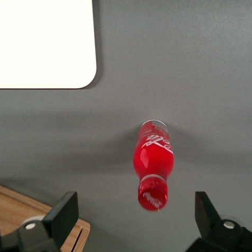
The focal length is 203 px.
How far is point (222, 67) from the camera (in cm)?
32.2
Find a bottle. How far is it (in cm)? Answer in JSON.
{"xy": [153, 160], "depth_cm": 22.5}
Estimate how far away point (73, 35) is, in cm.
30.8
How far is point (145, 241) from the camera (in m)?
0.426
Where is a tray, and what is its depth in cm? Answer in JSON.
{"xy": [33, 42], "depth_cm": 31.2}
